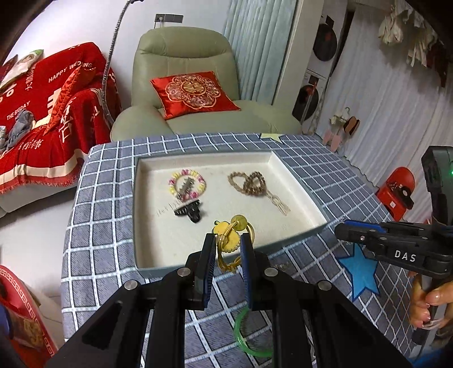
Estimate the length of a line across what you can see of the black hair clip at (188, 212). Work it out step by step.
True span ≈ 2.8 cm
Endpoints: (185, 204), (193, 222)
Apparent span = √((193 − 185)² + (222 − 204)²) = 20 px
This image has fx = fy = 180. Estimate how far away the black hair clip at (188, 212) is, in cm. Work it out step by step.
Depth = focal length × true span ÷ apparent span = 180 × 2.8 ÷ 20 = 25.2 cm
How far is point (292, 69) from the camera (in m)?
1.010
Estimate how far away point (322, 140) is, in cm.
215.6
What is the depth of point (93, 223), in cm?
20.5
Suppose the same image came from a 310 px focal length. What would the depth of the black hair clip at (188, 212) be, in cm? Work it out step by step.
Depth = focal length × true span ÷ apparent span = 310 × 2.8 ÷ 20 = 43.4 cm
